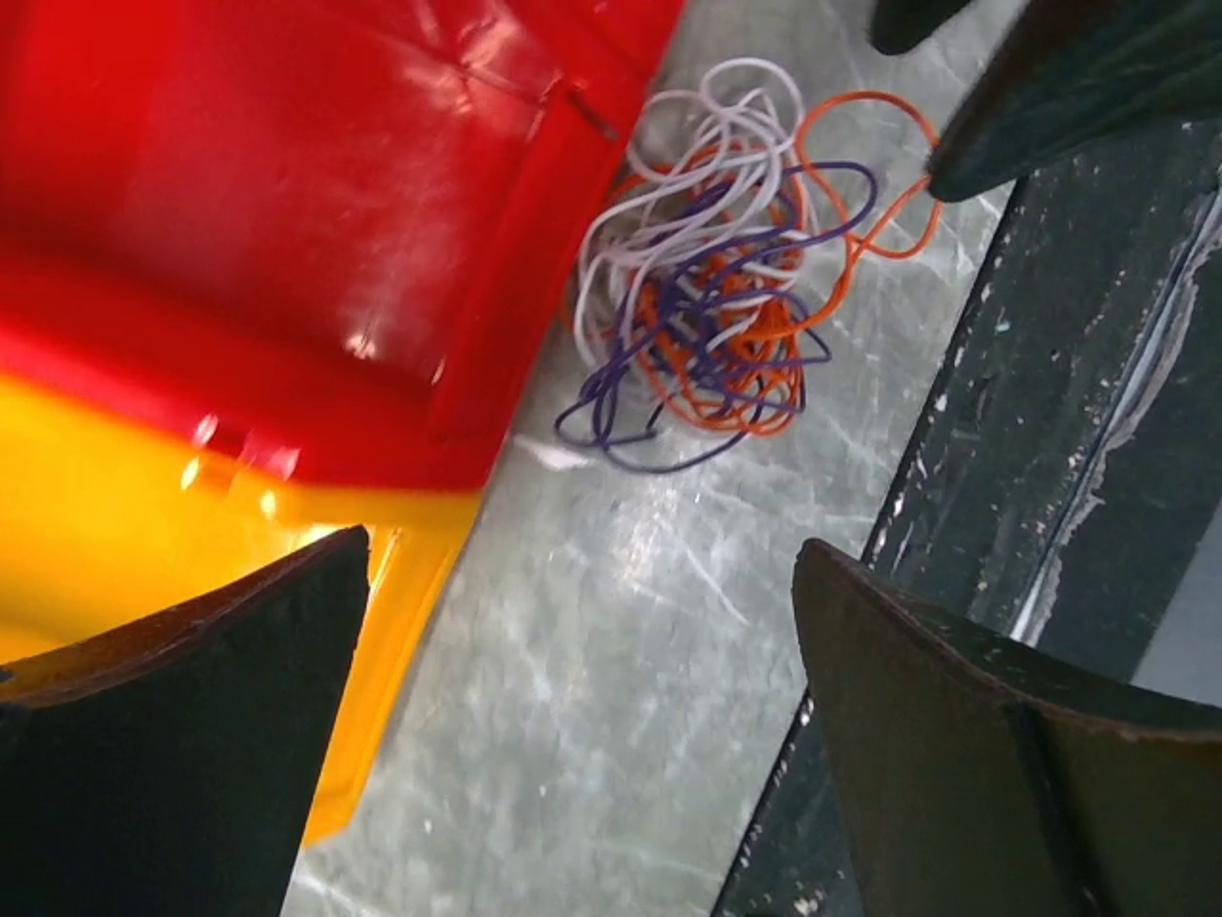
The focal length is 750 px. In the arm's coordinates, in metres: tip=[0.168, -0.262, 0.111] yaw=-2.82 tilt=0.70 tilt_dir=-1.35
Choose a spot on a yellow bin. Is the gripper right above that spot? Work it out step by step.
Yellow bin: at (125, 524)
Going straight down, the gripper lands at: (567, 460)
Offset right in the picture ≈ -0.143 m
Offset up in the picture ≈ -0.021 m
Picture right, in the arm's axes = (cos(yaw), sin(yaw)) = (cos(-2.82), sin(-2.82)) = (-0.949, -0.316)
Picture up, in the arm's axes = (-sin(yaw), cos(yaw)) = (0.316, -0.949)
Move = offset right × picture right + offset up × picture up = -0.143 × (-0.949, -0.316) + (-0.021) × (0.316, -0.949) = (0.129, 0.065) m
Target = tip + move = (0.168, -0.262) + (0.129, 0.065) = (0.297, -0.197) m
Length of the move = √(0.129² + 0.065²) = 0.144 m
Lined up (within 0.02 m)? 0.144 ≥ 0.02, so no
